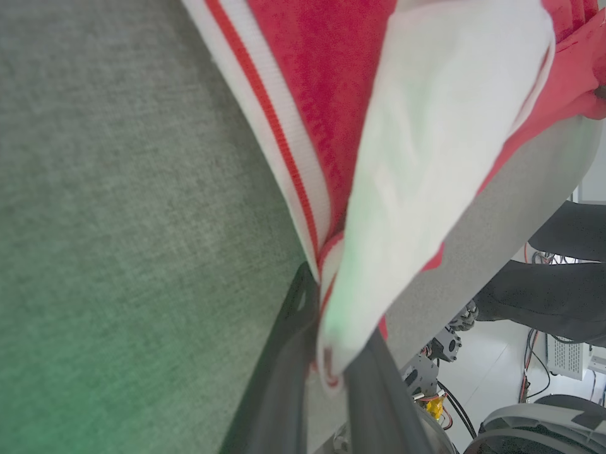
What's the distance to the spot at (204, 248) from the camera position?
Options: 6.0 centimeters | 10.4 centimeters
10.4 centimeters
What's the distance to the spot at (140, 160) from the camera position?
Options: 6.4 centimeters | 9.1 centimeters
9.1 centimeters
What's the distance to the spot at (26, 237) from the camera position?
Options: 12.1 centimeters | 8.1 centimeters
8.1 centimeters
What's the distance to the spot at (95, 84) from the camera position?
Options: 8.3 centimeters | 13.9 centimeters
8.3 centimeters
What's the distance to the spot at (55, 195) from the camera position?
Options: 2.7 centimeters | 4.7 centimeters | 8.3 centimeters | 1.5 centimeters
8.3 centimeters
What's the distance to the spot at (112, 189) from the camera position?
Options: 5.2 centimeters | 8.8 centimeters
8.8 centimeters
